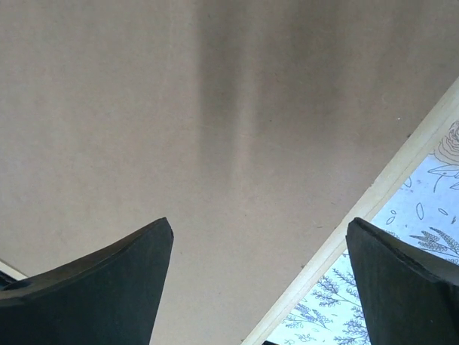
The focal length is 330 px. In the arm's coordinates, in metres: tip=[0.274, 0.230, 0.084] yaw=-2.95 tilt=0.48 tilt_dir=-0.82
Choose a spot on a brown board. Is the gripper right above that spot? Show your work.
Brown board: at (133, 111)
Going straight down, the gripper lands at: (287, 167)
Error right in the picture ≈ -0.104 m
Error up in the picture ≈ 0.030 m
Picture right, in the arm's axes = (cos(yaw), sin(yaw)) = (cos(-2.95), sin(-2.95)) = (-0.982, -0.190)
Picture up, in the arm's axes = (-sin(yaw), cos(yaw)) = (0.190, -0.982)
Move = error right · picture right + error up · picture up = -0.104 · (-0.982, -0.190) + 0.030 · (0.190, -0.982) = (0.108, -0.010) m
Target = tip + move = (0.274, 0.230) + (0.108, -0.010) = (0.382, 0.220) m
Length of the move = √(0.108² + (-0.010)²) = 0.108 m
Lined up (within 0.02 m)? 0.108 ≥ 0.02, so no
